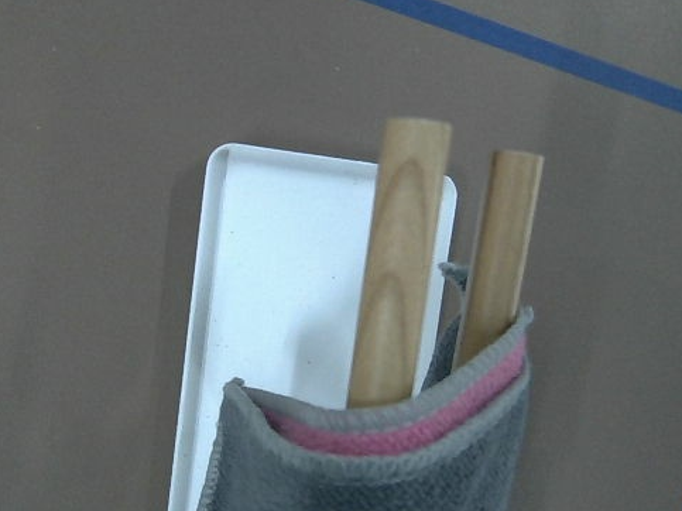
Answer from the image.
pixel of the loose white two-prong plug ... no loose white two-prong plug in this image
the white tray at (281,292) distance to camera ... 27.7 cm
